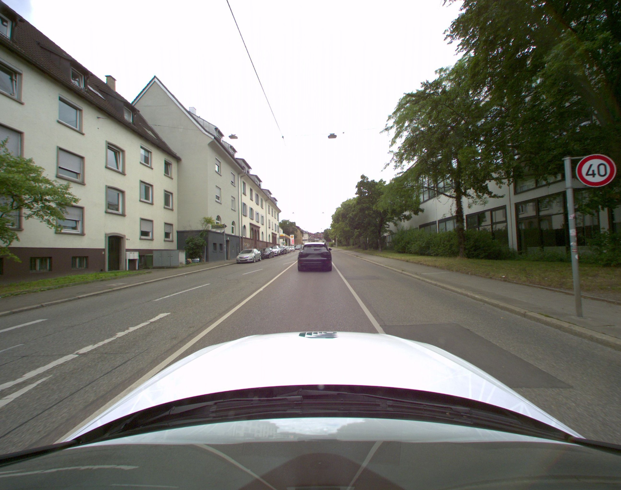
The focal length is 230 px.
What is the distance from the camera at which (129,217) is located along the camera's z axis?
660 inches

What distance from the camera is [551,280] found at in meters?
6.92

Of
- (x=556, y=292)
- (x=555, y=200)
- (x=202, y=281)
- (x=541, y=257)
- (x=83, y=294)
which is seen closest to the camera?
(x=556, y=292)

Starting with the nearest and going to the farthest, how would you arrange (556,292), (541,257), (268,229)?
1. (556,292)
2. (541,257)
3. (268,229)

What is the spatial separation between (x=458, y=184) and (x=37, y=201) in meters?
19.9

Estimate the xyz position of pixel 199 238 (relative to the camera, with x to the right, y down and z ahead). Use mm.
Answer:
(-10158, -479, 20474)

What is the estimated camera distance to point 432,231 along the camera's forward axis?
2217cm

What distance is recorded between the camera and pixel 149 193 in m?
19.0

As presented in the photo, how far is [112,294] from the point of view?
338 inches

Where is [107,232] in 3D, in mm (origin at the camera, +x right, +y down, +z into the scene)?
(-13343, -700, 14963)

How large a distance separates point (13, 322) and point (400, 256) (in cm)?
2064

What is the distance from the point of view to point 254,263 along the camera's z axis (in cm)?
2092

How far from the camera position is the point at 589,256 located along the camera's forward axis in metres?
8.37

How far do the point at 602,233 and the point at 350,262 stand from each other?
13.1 m

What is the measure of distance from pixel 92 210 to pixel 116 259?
351 centimetres

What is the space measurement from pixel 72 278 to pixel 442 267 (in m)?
18.5

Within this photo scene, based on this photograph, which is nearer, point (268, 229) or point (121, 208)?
point (121, 208)

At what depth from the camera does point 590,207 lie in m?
8.45

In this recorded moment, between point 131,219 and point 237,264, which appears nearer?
point 131,219

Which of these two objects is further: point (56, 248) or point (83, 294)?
point (56, 248)

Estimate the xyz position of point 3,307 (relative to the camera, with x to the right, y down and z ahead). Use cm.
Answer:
(-889, 179, 663)

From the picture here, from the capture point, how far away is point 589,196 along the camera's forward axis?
7011 millimetres

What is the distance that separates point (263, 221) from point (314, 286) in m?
38.1
